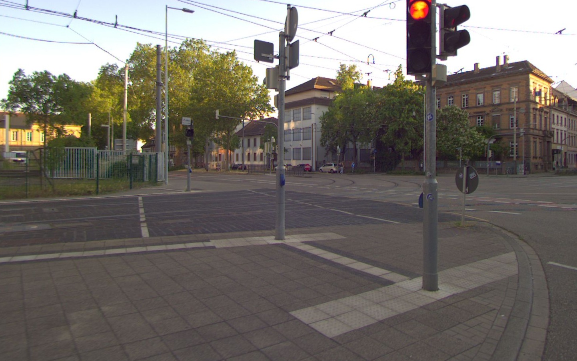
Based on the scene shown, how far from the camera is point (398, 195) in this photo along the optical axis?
1636 cm

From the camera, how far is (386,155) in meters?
59.6

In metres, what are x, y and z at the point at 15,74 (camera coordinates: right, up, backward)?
(-11.15, 4.15, -15.78)

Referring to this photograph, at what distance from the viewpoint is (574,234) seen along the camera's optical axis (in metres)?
7.58

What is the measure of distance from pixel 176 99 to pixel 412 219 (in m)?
53.4

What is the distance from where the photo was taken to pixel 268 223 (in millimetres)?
8441

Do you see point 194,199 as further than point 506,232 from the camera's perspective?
Yes

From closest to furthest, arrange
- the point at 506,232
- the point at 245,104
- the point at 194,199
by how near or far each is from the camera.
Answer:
the point at 506,232, the point at 194,199, the point at 245,104

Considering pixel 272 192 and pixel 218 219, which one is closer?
pixel 218 219

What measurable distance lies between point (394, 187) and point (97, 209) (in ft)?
48.0

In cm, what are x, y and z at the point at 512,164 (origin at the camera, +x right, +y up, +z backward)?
(3067, 212, -5509)

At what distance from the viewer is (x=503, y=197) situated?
1529 centimetres

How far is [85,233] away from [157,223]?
1625mm

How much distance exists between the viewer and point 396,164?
59.0 metres

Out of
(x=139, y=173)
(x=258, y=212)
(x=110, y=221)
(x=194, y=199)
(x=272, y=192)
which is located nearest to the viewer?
(x=110, y=221)

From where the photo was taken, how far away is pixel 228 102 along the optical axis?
46717 millimetres

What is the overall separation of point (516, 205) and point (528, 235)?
5.81 m

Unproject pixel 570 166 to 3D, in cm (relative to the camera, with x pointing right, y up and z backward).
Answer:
(4574, 218, -6561)

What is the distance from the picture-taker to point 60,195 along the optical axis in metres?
15.7

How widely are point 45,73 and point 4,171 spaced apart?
1247 centimetres

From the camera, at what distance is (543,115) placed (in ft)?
215

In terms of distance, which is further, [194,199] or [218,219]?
[194,199]

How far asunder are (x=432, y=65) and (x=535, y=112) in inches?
2717
